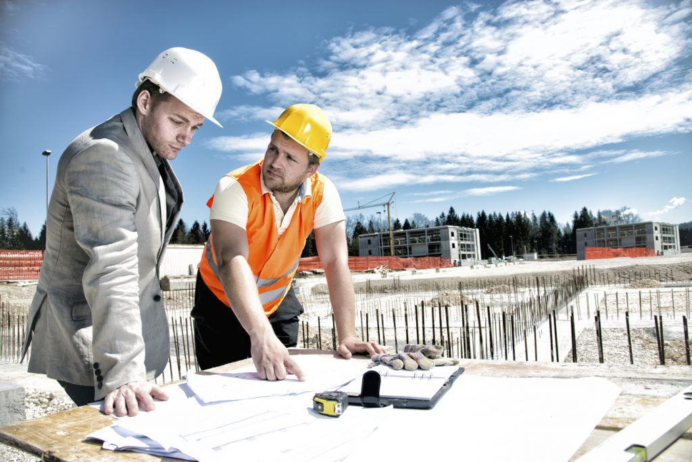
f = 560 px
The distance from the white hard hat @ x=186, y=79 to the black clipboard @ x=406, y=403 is one hundred nineteen centimetres.
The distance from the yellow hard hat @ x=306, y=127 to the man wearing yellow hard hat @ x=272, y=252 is fifty-one centimetres.
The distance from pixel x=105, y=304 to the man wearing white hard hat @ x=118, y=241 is eighteen centimetres.
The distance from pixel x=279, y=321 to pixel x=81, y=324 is ninety-four centimetres.
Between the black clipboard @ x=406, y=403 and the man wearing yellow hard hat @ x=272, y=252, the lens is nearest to the black clipboard.
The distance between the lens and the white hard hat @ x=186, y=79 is one hundred seventy-seven centimetres.
